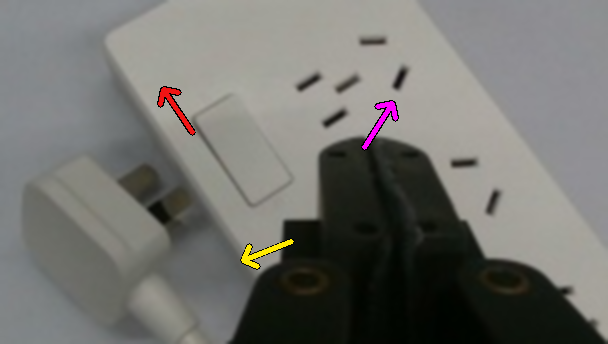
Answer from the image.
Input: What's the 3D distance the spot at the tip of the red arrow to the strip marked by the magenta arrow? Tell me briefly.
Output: Roughly 6.4cm in a straight line.
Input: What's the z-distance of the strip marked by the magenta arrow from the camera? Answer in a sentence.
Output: That's 17.0cm.
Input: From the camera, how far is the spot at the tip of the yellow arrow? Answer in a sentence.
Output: That's 15.7cm.
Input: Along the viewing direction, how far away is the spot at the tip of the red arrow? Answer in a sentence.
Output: The depth is 16.5cm.
